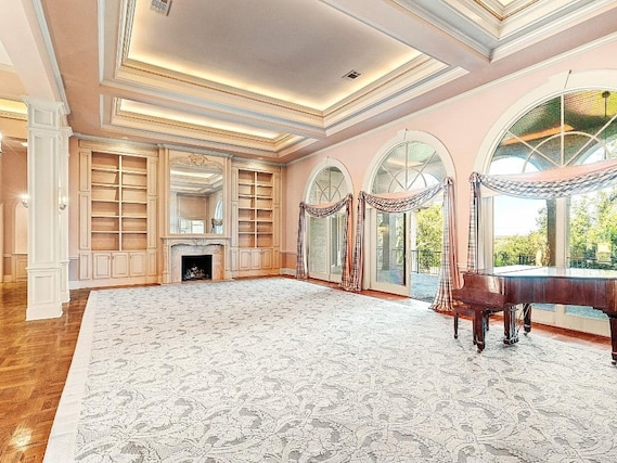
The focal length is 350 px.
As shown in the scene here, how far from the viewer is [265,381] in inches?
113

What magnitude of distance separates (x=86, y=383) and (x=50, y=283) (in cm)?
305

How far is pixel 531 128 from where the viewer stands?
4.63 metres

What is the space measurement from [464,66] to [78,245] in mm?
8154

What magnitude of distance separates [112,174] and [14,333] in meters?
4.96

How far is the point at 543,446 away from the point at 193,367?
2.66 metres

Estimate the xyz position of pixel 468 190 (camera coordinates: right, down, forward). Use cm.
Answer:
(246, -63, 529)

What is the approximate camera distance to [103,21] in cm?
373

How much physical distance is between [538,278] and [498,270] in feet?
1.72

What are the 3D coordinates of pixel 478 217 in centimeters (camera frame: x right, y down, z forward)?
(251, -21, 507)

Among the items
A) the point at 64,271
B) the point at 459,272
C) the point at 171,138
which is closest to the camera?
the point at 459,272

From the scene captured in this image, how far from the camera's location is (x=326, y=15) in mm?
4063

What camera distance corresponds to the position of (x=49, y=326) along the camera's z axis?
15.2ft

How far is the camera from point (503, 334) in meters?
4.02

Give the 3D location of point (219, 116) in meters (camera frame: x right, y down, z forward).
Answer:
(-1.63, -2.12, 6.49)

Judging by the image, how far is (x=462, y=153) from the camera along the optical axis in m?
5.42

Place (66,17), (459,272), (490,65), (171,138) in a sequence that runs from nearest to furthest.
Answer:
(66,17) < (490,65) < (459,272) < (171,138)

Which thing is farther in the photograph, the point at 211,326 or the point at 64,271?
the point at 64,271

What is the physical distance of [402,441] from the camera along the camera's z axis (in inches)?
79.7

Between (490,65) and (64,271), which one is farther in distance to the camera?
(64,271)

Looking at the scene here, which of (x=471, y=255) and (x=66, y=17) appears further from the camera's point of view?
(x=471, y=255)

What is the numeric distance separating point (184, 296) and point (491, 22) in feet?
20.7

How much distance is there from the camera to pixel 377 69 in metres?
5.46
